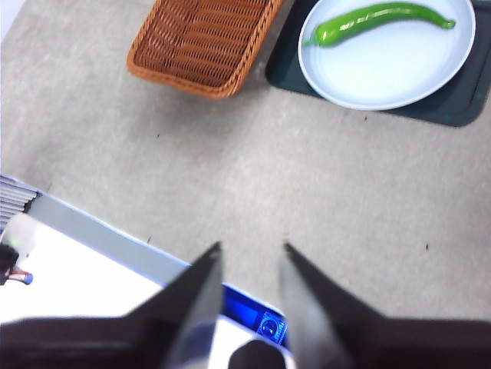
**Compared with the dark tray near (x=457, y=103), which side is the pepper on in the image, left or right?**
Left.

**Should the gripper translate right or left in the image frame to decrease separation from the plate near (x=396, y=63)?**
Right.

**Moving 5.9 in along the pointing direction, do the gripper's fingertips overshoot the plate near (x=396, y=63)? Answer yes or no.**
No.

